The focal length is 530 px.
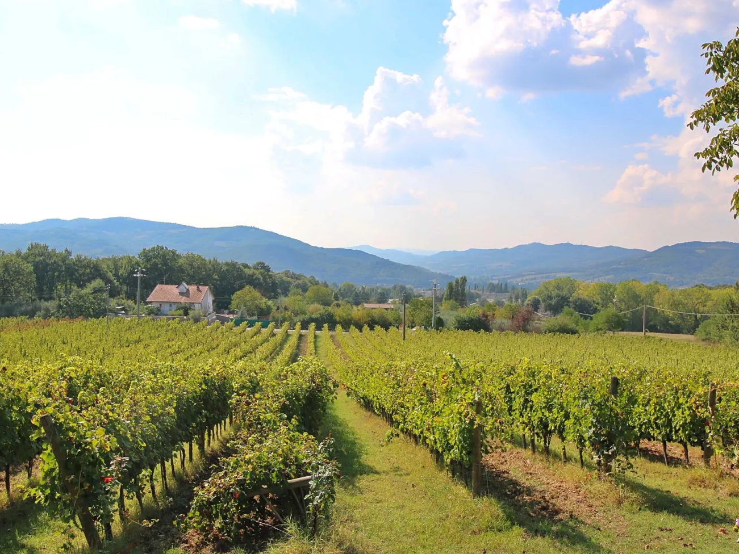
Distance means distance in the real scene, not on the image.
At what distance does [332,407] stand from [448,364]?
8.41 m

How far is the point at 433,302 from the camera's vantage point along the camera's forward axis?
5869 centimetres

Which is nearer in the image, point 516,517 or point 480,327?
point 516,517

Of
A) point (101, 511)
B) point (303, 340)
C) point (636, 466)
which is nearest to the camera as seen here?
point (101, 511)

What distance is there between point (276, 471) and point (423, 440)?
18.5 feet

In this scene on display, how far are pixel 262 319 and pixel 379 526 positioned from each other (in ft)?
241

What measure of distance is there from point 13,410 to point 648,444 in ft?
44.6

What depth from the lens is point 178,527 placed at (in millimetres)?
7031

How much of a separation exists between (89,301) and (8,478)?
6490 centimetres

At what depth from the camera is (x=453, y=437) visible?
27.4 feet

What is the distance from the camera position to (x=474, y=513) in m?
7.29

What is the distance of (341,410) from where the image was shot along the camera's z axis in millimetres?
19487

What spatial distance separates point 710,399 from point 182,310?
69410 millimetres

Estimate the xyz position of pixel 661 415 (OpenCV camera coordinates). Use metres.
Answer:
(5.93, 2.82, 10.70)

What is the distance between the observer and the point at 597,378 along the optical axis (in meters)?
9.99

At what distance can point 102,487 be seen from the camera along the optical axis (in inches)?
225

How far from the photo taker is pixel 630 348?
110ft

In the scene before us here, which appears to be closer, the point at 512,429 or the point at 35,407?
the point at 35,407

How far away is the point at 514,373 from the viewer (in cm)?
1309

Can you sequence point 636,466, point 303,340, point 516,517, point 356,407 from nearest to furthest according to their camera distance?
point 516,517 → point 636,466 → point 356,407 → point 303,340

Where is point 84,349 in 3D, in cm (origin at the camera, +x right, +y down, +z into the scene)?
(-1262, 325, 2315)

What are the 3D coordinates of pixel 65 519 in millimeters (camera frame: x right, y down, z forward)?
(-3232, 2586, 5518)

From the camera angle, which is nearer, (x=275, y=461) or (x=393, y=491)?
(x=275, y=461)
